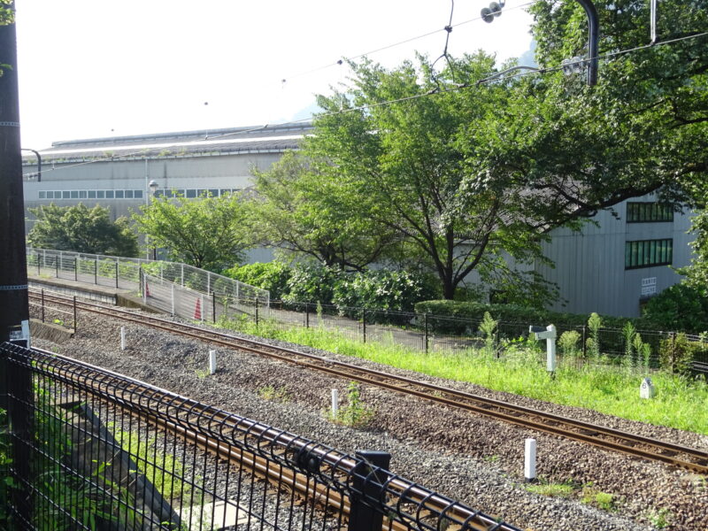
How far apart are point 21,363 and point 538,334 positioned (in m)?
11.6

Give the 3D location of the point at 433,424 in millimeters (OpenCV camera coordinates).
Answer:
(1332, 2671, 10992)

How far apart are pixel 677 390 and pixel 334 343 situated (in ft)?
30.8

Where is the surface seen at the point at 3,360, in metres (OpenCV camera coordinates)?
(-2.57, 0.70, 4.81)

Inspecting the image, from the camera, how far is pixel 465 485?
28.0 feet

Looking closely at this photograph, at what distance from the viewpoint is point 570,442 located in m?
10.0

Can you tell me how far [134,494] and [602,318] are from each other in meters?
18.2

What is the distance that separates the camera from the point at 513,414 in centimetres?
1189

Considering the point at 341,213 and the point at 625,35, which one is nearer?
the point at 625,35

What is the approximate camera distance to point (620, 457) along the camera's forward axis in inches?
368

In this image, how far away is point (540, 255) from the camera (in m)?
25.2

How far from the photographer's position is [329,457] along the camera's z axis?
2.44 metres

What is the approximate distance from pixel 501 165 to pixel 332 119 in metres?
8.47

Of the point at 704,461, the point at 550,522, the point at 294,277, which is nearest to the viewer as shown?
the point at 550,522

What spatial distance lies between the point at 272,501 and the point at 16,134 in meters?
4.54

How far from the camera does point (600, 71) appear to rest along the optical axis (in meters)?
16.8

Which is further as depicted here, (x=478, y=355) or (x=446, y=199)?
(x=446, y=199)

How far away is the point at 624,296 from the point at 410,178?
16.2 metres

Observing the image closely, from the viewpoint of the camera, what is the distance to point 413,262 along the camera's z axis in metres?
29.4

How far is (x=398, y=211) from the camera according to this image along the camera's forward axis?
25.2m

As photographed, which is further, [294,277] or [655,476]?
[294,277]

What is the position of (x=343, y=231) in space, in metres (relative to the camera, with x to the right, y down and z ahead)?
(-0.42, -1.41, 27.08)

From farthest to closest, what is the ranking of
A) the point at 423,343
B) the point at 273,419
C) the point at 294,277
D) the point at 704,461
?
the point at 294,277
the point at 423,343
the point at 273,419
the point at 704,461
